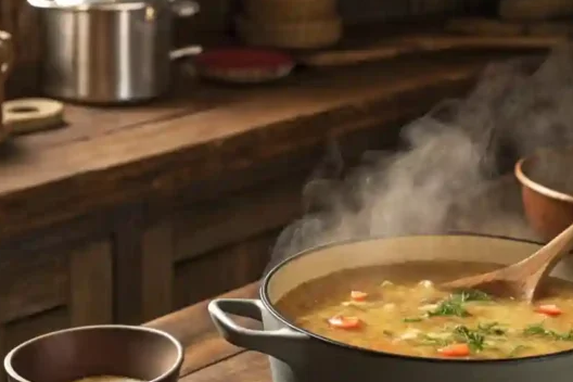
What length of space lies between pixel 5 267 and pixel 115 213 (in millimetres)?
241

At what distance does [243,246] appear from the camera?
8.70 feet

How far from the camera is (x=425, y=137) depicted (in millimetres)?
1801

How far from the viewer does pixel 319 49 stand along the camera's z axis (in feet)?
10.1

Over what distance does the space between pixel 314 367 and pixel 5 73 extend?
1.50 m

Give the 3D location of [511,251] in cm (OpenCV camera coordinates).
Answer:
(22, 6, 135)

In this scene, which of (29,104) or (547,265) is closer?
(547,265)

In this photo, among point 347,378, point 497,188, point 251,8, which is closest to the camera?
point 347,378

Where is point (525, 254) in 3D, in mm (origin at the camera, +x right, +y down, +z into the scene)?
(228, 60, 1331)

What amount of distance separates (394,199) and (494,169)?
4.73ft

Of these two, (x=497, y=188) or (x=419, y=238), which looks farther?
(x=497, y=188)

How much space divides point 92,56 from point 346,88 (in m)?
0.54

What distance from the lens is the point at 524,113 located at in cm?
328

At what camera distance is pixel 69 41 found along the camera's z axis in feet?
8.52

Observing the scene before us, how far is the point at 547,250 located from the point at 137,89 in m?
1.46

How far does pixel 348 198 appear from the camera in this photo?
217 cm

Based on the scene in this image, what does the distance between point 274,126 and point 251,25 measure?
0.59 meters

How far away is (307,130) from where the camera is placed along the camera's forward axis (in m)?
2.62

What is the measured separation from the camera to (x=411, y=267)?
4.49 ft

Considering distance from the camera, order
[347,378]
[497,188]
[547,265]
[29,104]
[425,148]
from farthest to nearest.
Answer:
1. [29,104]
2. [497,188]
3. [425,148]
4. [547,265]
5. [347,378]

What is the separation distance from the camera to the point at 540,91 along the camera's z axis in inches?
132

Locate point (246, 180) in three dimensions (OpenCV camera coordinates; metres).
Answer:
(-0.07, -0.02, 2.61)

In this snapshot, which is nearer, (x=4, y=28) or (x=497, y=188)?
(x=497, y=188)
